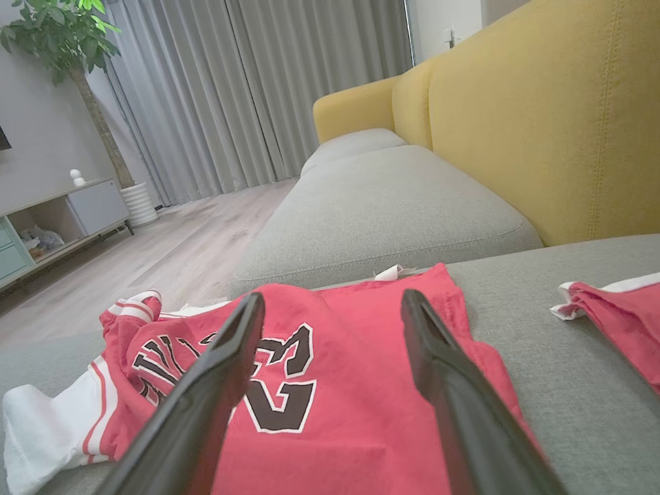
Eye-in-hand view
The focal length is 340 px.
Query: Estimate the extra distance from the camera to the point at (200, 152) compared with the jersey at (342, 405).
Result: 3.35 meters
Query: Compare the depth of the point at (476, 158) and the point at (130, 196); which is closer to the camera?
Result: the point at (476, 158)
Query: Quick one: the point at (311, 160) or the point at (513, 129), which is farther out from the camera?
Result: the point at (311, 160)
